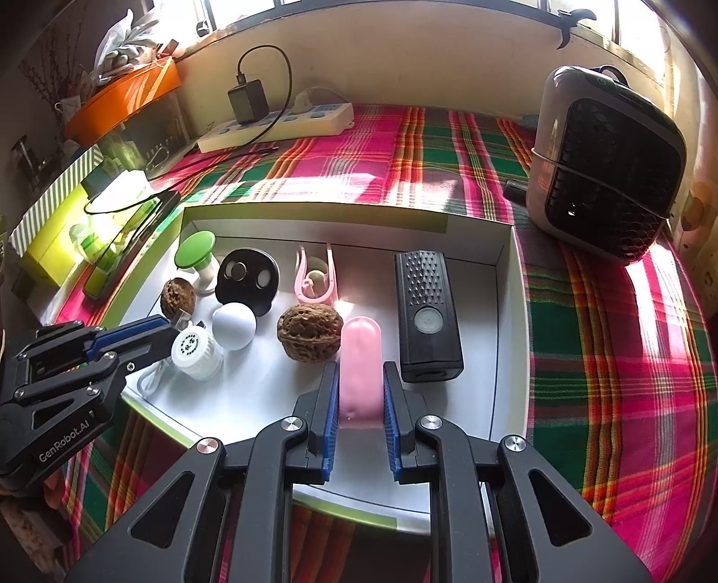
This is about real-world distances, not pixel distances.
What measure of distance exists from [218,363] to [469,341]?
0.14 m

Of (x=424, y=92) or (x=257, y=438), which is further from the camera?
(x=424, y=92)

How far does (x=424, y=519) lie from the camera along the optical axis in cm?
8.7

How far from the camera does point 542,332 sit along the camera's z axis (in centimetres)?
13.1

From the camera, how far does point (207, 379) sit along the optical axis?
0.14 meters

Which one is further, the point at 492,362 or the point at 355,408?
the point at 492,362

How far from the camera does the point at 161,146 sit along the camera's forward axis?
37.4cm

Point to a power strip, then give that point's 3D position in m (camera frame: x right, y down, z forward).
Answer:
[281,127], at (-0.101, -0.232, 0.306)

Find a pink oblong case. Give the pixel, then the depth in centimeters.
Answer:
(361, 367), 10.8 centimeters

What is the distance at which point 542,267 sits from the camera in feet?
0.51

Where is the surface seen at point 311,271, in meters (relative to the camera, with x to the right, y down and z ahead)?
(-0.025, -0.016, 0.153)

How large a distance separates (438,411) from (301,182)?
222mm

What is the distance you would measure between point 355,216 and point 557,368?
0.15 m

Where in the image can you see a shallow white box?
(502, 314)

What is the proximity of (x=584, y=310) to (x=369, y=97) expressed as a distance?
0.43 m

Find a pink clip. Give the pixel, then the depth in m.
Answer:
(316, 277), 0.151 m

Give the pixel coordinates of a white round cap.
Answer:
(193, 350)

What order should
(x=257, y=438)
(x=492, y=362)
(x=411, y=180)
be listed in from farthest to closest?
1. (x=411, y=180)
2. (x=492, y=362)
3. (x=257, y=438)

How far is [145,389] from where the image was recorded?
0.14 meters

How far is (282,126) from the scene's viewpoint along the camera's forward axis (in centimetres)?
30.6

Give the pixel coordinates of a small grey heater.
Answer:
(606,166)

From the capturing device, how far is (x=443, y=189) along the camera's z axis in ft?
0.69

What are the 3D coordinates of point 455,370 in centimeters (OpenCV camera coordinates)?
(4.1, 2.9, 10.8)
